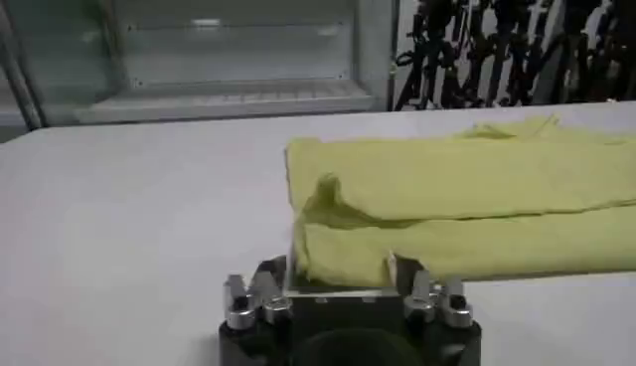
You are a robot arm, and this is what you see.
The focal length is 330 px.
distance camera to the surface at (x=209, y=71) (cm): 131.0
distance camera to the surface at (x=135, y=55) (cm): 125.1
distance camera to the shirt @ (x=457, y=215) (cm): 29.7
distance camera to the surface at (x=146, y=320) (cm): 20.4
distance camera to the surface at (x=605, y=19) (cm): 123.8
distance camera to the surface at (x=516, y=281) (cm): 23.2
